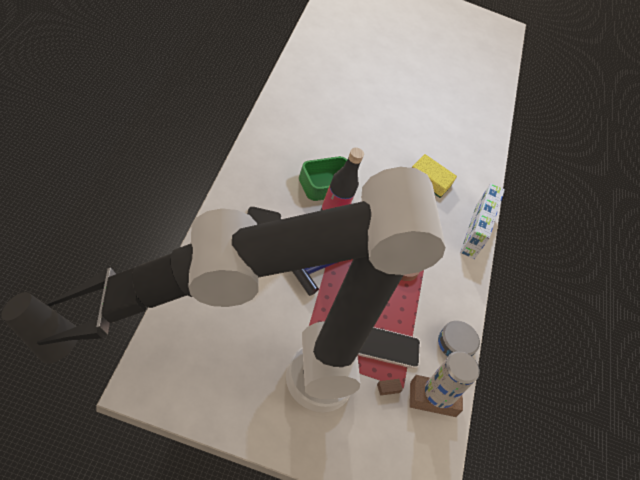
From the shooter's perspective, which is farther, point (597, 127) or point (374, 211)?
point (597, 127)

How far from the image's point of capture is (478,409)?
2.207 meters

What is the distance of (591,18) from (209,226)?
3451 mm

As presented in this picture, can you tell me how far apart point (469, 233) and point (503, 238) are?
1.067m

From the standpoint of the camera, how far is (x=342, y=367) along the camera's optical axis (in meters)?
1.253

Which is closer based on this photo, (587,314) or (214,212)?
(214,212)

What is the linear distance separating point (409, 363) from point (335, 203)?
384 mm

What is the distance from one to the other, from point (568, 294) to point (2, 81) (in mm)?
2226

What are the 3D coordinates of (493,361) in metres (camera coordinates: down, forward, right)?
(0.407, 2.328, 0.581)

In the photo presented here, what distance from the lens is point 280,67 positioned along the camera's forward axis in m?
1.920

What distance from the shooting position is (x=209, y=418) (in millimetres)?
1286

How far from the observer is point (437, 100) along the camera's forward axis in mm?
1997

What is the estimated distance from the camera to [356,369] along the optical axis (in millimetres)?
1278

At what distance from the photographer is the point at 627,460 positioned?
7.301ft

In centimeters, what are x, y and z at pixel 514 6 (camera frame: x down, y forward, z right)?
(-124.3, 370.4, 103.5)

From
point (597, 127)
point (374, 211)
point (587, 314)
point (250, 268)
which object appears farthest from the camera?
point (597, 127)

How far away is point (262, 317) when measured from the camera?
143.9cm
